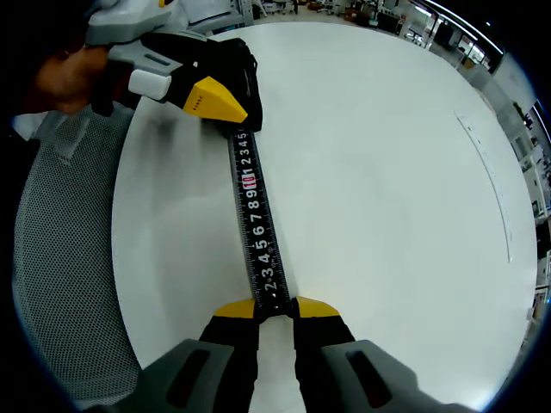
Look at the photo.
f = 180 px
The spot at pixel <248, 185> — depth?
5.3 in
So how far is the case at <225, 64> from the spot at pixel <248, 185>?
4.1 in
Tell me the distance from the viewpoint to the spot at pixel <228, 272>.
5.2 in
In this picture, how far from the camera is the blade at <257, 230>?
4.9 in
